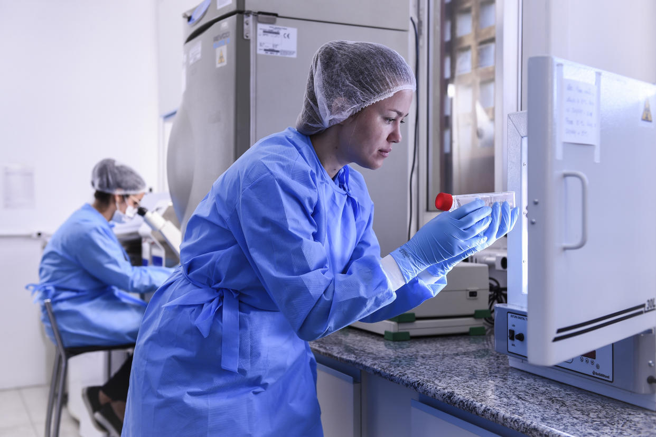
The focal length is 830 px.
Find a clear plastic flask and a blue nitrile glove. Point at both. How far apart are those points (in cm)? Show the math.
Clear plastic flask: at (467, 198), depth ≈ 191.5 cm
Blue nitrile glove: at (443, 238), depth ≈ 173.9 cm
Gap across the image ≈ 11.8 cm
Depth gap = 191.5 - 173.9 = 17.6 cm
Total distance = sqrt(gap across the image^2 + depth gap^2) = sqrt(11.8^2 + 17.6^2) = 21.2 cm
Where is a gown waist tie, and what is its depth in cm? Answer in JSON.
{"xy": [208, 315], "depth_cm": 182.2}
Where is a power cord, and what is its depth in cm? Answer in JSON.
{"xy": [495, 298], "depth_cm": 259.7}
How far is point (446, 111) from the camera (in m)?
3.118
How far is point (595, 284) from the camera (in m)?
1.541
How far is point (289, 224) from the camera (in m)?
1.674
